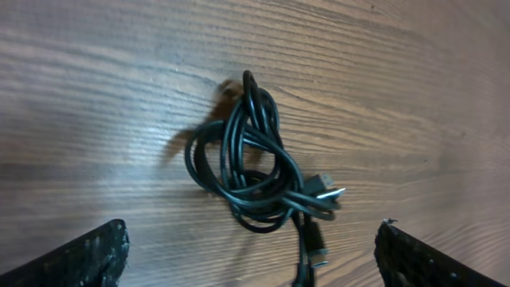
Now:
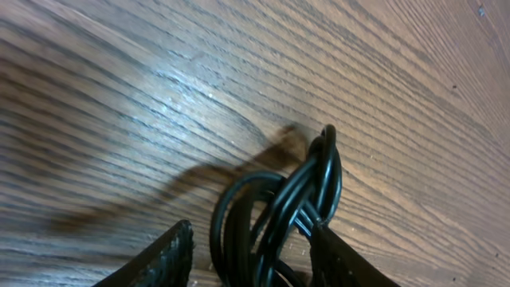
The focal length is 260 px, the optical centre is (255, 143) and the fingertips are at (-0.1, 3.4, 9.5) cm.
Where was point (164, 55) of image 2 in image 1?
[137, 53]
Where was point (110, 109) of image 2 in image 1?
[117, 96]
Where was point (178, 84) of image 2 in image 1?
[153, 68]
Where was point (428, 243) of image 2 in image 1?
[390, 137]
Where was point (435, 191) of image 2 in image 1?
[383, 95]
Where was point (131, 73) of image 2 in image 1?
[121, 70]
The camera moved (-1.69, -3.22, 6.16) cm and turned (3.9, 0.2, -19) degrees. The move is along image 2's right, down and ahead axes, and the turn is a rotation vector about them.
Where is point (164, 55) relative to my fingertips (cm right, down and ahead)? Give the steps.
Same point in image 1: (137, 53)
Lens distortion: small
Without the rotation = (137, 53) rotated by (-3.9, -0.2, 19) degrees = (171, 39)
Disparity in y = 39 − 55 = -16 px
Pixels from centre = 39 − 143 = -104 px
Depth = (focal length × move down − pixels from centre × move ahead) / disparity = (260 × (-3.22) − (-104) × 6.16) / (-16) = (-837.2 − (-640.64)) / (-16) = -196.56 / (-16) = 12.3 cm
Right of the camera = (x − centre x) × depth / focal length = (164 − 255) × 12.3 / 260 = -4.3 cm
Down from the camera = (y − centre y) × depth / focal length = (55 − 143) × 12.3 / 260 = -4.2 cm
From the fingertips = (right, down, depth) − fingertips = (-4.3, -4.2, 12.3) − (-0.1, 3.4, 9.5) = (-4.2, -7.6, 2.8) cm
Between the fingers? no
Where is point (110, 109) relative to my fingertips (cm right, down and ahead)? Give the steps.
Same point in image 1: (117, 96)
Lens distortion: small
Without the rotation = (117, 96) rotated by (-3.9, -0.2, 19) degrees = (138, 72)
Disparity in y = 72 − 109 = -37 px
Pixels from centre = 72 − 143 = -71 px
Depth = (focal length × move down − pixels from centre × move ahead) / disparity = (260 × (-3.22) − (-71) × 6.16) / (-37) = (-837.2 − (-437.36)) / (-37) = -399.84 / (-37) = 10.8 cm
Right of the camera = (x − centre x) × depth / focal length = (110 − 255) × 10.8 / 260 = -6.0 cm
Down from the camera = (y − centre y) × depth / focal length = (109 − 143) × 10.8 / 260 = -1.4 cm
From the fingertips = (right, down, depth) − fingertips = (-6.0, -1.4, 10.8) − (-0.1, 3.4, 9.5) = (-5.9, -4.8, 1.3) cm
Between the fingers? no
